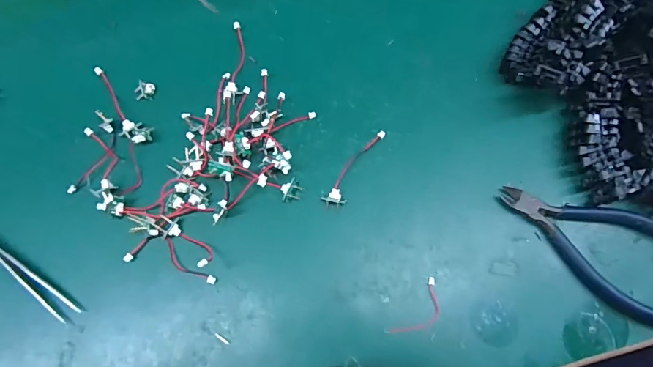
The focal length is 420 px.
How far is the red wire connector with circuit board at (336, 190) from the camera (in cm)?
28.3
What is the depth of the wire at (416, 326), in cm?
25.1
